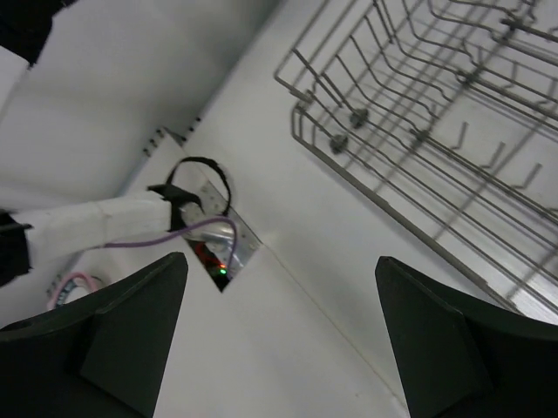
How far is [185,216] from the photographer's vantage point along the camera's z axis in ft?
1.874

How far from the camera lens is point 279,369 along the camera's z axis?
0.566 meters

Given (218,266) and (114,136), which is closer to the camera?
(218,266)

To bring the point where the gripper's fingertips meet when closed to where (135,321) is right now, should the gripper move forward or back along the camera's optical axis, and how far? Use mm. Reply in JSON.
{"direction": "back", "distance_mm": 49}

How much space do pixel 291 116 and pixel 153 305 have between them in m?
0.575

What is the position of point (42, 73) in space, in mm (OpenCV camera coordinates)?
(-460, -265, 641)

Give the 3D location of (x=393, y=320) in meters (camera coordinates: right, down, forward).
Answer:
(0.040, 0.040, 0.126)

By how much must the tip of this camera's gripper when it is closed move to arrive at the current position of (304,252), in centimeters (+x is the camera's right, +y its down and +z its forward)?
(3.6, 4.5, 43.9)

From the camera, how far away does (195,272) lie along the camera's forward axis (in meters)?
0.699

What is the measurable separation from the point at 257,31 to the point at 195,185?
42.7 cm

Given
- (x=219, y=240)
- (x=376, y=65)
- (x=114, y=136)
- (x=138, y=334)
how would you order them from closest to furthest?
(x=138, y=334)
(x=376, y=65)
(x=219, y=240)
(x=114, y=136)

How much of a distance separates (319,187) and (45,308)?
36.19 inches

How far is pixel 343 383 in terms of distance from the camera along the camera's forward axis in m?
0.510

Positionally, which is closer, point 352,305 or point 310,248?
point 352,305

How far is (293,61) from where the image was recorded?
0.674 m

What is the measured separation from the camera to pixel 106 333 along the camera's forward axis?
0.274ft

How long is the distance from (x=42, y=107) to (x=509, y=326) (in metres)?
0.842

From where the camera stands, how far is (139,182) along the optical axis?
2.769 feet

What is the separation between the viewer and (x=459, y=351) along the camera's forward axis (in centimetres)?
7.9

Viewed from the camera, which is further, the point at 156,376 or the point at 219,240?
the point at 219,240

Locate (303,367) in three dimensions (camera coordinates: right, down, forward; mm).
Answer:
(29, 247, 545)

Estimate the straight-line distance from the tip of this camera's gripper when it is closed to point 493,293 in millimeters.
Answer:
394

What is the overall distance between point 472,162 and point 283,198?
30.8 cm

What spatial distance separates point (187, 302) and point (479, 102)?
2.032 ft

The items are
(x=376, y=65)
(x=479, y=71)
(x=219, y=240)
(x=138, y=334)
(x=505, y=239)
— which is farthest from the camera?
(x=219, y=240)

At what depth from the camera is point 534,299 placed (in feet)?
1.354

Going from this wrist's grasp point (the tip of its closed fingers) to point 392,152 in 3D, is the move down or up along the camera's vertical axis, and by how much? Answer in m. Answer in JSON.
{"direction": "up", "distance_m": 0.115}
